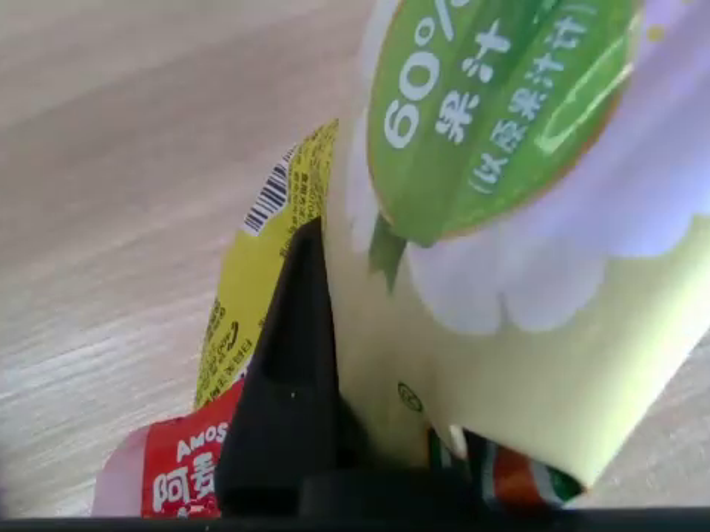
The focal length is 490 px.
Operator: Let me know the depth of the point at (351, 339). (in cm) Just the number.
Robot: 7.6
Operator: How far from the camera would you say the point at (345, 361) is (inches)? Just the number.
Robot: 3.0
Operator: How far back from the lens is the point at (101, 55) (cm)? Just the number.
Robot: 28.0
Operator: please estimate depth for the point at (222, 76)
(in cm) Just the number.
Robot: 28.4
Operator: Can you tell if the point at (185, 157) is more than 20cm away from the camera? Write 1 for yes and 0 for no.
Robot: 1
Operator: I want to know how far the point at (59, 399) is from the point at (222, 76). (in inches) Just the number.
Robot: 8.1
